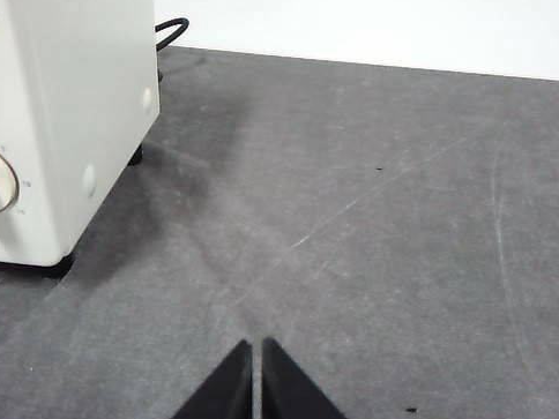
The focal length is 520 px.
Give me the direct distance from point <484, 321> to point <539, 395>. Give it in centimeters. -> 5.1 cm
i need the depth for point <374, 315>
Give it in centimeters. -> 29.7 cm
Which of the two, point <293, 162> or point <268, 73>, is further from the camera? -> point <268, 73>
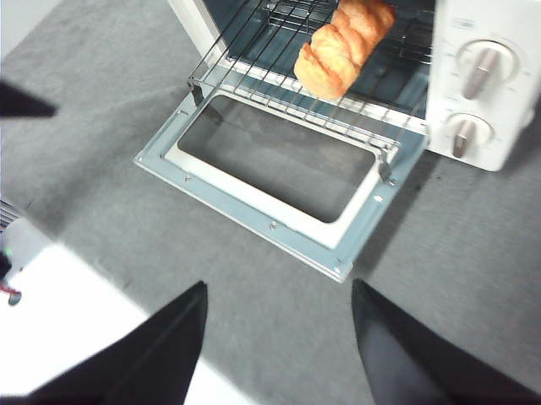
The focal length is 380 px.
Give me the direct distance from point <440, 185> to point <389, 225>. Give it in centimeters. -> 6.6 cm
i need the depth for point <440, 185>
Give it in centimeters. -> 38.2 cm
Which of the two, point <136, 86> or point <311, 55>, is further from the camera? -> point <136, 86>
